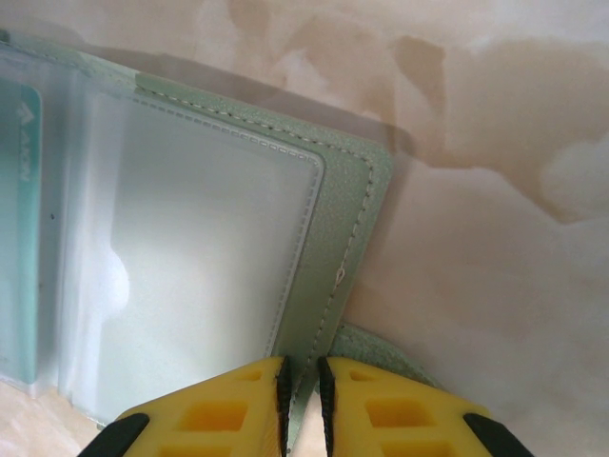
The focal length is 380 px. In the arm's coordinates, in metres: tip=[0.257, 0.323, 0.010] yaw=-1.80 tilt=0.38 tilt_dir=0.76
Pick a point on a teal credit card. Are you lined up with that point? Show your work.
Teal credit card: at (20, 99)
Spot straight below the gripper: (307, 374)
Error right in the picture: about -0.071 m
Error up in the picture: about 0.067 m
Picture right, in the arm's axes = (cos(yaw), sin(yaw)) = (cos(-1.80), sin(-1.80)) = (-0.227, -0.974)
Picture up, in the arm's axes = (-sin(yaw), cos(yaw)) = (0.974, -0.227)
Move = error right * picture right + error up * picture up = -0.071 * (-0.227, -0.974) + 0.067 * (0.974, -0.227) = (0.081, 0.054) m
Goal = tip + move = (0.257, 0.323) + (0.081, 0.054) = (0.338, 0.377) m
Distance to move = sqrt(0.081^2 + 0.054^2) = 0.097 m
Lined up (within 0.02 m)? 0.097 >= 0.02, so no
